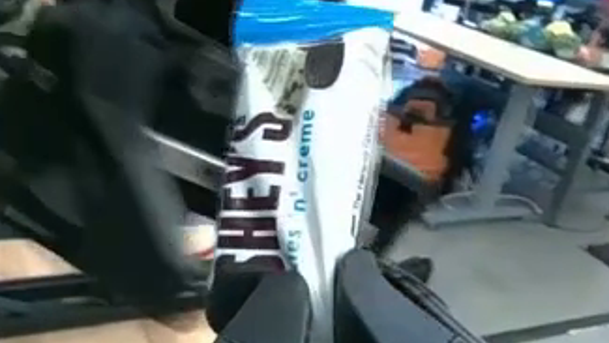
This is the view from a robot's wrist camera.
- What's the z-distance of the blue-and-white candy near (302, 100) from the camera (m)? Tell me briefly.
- I'd estimate 0.11 m.
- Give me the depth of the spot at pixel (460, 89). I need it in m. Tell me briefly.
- Depth: 3.33 m.
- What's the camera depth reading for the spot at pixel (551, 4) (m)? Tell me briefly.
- Around 3.91 m.
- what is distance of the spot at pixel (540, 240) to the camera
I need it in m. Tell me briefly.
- The spot at pixel (540, 240) sits about 3.13 m away.
